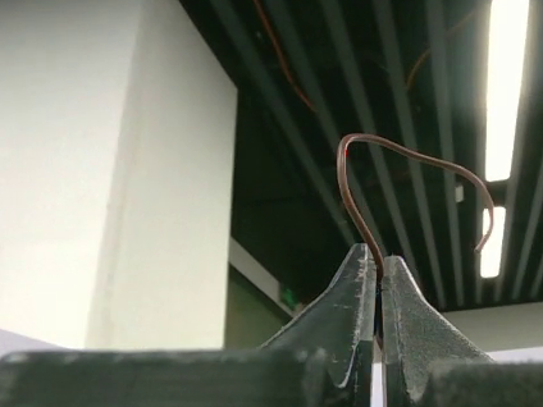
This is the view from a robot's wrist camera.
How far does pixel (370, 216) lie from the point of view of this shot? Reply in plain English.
The image puts pixel (370, 216) at a depth of 2.84 metres.
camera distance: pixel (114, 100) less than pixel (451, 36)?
Yes
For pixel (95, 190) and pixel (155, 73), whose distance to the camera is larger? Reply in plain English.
Of the pair pixel (95, 190) and pixel (155, 73), the one farther out is pixel (155, 73).
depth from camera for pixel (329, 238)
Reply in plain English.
The distance between the lens and pixel (329, 238) is 3.18 metres.
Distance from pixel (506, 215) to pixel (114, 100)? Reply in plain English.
The direct distance between pixel (114, 100) and pixel (506, 215) works out to 2.09 metres.
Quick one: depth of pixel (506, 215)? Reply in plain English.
Relative to the camera, pixel (506, 215) sits at a depth of 2.67 metres.
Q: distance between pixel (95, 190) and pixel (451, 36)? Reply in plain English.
The real-world distance between pixel (95, 190) and pixel (451, 36) is approximately 1.16 metres.
